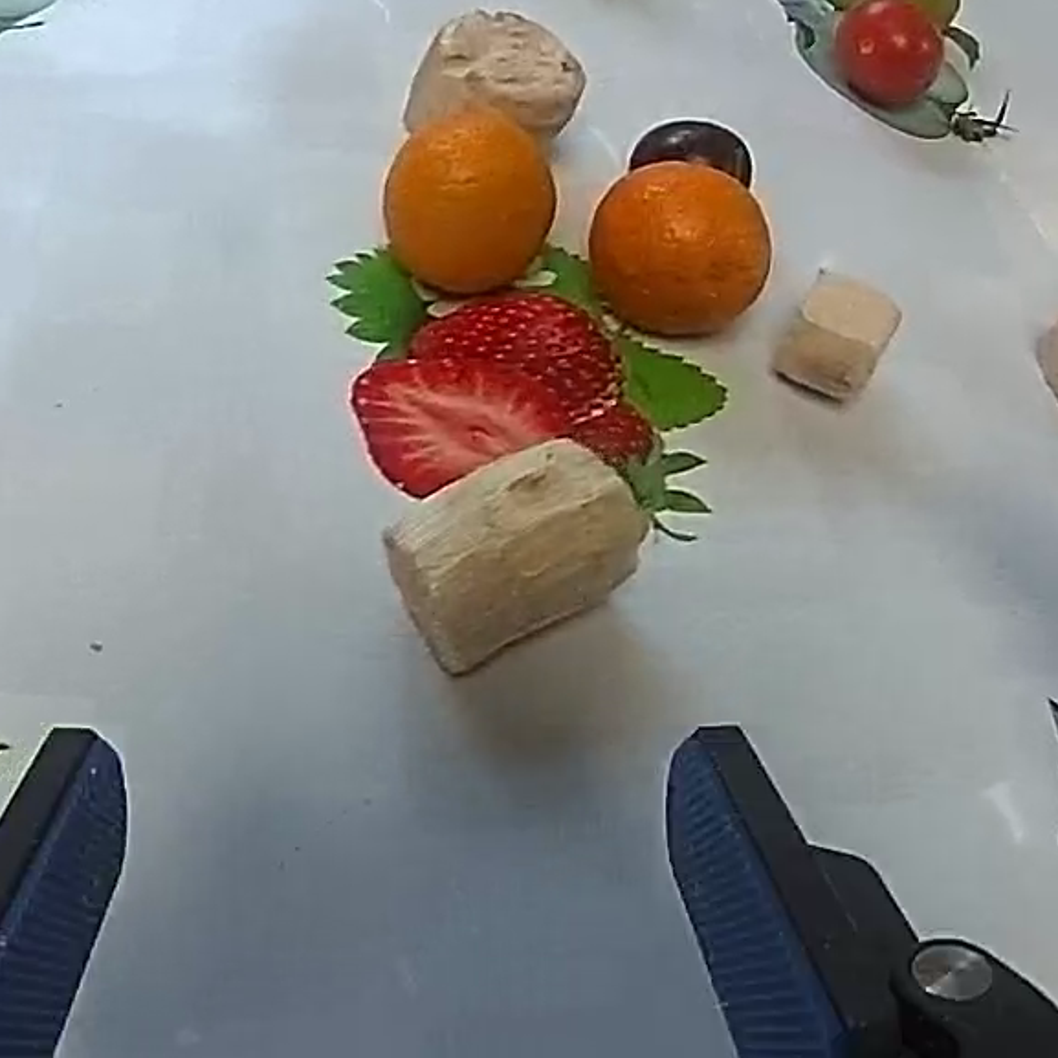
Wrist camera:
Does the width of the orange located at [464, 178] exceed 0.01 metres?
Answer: Yes
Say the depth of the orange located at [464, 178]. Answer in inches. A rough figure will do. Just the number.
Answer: 8
